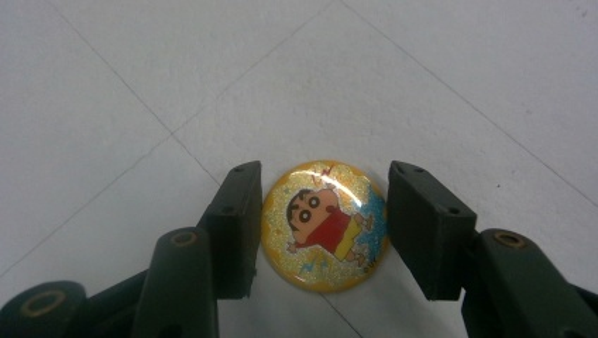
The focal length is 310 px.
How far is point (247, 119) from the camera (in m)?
0.12
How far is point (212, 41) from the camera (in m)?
0.13
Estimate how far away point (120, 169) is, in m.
0.12
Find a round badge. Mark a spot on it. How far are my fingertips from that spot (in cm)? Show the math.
Where the fingertips would meet: pixel (322, 186), depth ≈ 11.2 cm
Round badge: pixel (325, 241), depth ≈ 8.5 cm
Forward = object depth − fingertip depth = 8.5 − 11.2 = -2.7 cm
Right of the fingertips ≈ -0.1 cm
Down from the fingertips ≈ 1.4 cm
Straight-line distance = √(forward² + right² + down²) = √((-2.7)² + (-0.1)² + 1.4²) = 3.0 cm
